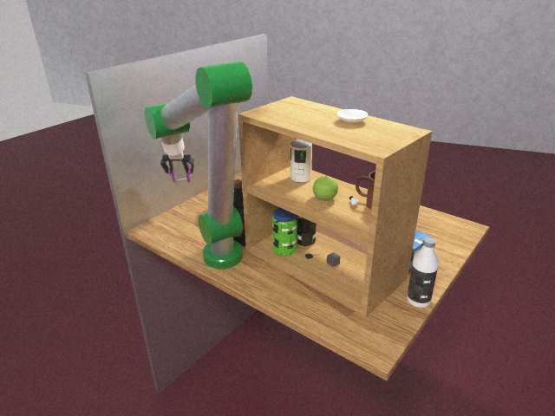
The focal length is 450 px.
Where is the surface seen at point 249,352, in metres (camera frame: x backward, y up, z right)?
(-2.242, -0.720, -0.140)

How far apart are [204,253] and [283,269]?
10.12 inches

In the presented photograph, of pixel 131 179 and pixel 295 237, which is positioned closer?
pixel 295 237

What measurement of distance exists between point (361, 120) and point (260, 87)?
2.933 feet

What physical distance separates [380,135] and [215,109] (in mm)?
411

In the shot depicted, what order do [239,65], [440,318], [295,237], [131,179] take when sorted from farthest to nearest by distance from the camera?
[440,318], [131,179], [295,237], [239,65]

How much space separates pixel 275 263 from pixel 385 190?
50.1 centimetres

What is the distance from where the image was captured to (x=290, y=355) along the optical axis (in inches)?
87.36

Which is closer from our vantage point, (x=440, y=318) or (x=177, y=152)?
(x=177, y=152)

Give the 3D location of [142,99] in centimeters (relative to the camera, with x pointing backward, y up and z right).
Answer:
(-149.8, 36.2, -44.9)

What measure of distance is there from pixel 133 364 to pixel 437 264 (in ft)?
5.307

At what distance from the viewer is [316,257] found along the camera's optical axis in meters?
1.429

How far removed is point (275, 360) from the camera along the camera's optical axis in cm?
219.2

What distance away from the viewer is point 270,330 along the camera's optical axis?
7.765 ft

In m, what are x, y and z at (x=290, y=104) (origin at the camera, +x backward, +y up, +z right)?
(-1.337, 0.308, 0.040)

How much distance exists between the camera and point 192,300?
203.0cm

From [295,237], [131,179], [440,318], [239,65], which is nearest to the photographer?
[239,65]

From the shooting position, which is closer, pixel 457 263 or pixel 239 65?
pixel 239 65

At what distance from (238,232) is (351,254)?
370 millimetres

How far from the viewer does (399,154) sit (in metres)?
1.034

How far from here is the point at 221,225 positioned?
1.356 metres

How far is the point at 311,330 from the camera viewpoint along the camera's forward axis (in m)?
1.184

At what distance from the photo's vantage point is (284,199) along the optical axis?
129.6 cm
